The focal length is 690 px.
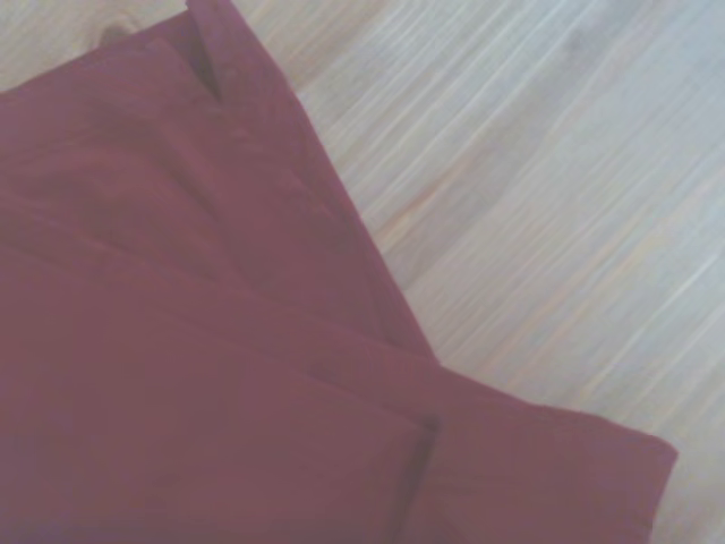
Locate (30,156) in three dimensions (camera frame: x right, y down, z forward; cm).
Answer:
(-9.5, -3.4, 20.3)

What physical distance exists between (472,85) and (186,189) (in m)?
0.09

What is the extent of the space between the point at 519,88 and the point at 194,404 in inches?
4.83

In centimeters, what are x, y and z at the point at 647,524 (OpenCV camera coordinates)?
(6.7, 5.9, 16.6)

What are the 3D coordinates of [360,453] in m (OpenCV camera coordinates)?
(0.000, 0.045, 0.177)

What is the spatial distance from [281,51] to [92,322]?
93 mm

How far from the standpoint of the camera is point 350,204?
190 mm

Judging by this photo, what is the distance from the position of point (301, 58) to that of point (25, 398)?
121 mm

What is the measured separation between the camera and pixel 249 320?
0.19m

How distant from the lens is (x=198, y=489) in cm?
17.9

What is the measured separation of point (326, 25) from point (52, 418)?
0.437 feet

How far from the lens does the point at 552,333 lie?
0.18 metres

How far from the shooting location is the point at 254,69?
0.662ft

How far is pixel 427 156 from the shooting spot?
0.19m

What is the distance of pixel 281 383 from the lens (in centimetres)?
18.2

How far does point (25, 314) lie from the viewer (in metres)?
0.19

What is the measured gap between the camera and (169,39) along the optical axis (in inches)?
8.14

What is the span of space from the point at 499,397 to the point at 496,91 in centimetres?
8.4
